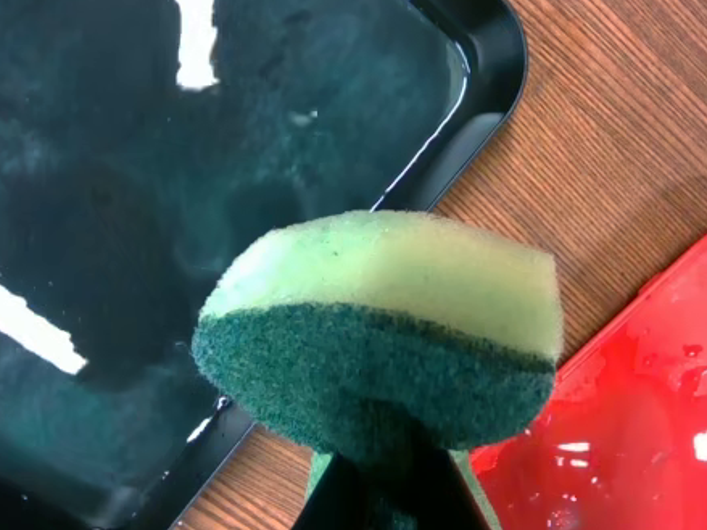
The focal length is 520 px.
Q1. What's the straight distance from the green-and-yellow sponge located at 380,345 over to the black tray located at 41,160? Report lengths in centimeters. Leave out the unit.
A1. 17.6

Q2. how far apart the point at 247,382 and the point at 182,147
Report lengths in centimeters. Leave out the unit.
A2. 13.7

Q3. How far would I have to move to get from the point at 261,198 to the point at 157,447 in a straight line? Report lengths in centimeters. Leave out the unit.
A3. 11.5

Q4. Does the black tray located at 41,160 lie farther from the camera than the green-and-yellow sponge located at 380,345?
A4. Yes.

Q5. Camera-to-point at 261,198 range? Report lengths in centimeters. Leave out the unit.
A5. 20.3

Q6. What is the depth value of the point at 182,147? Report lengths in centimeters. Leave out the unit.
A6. 19.8

